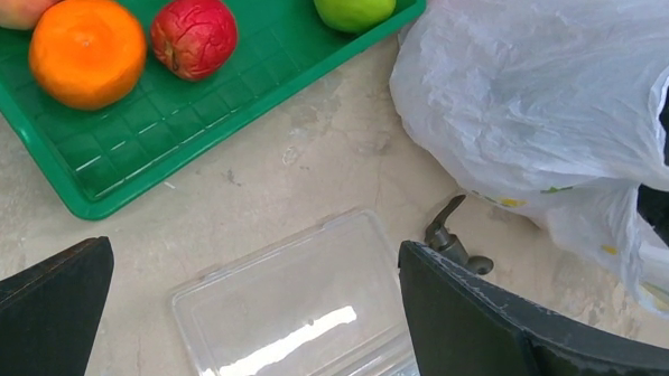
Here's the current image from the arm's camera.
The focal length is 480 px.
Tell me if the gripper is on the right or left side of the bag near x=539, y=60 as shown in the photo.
left
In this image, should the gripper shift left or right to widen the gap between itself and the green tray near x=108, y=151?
right
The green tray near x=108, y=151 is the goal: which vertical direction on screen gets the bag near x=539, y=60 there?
down
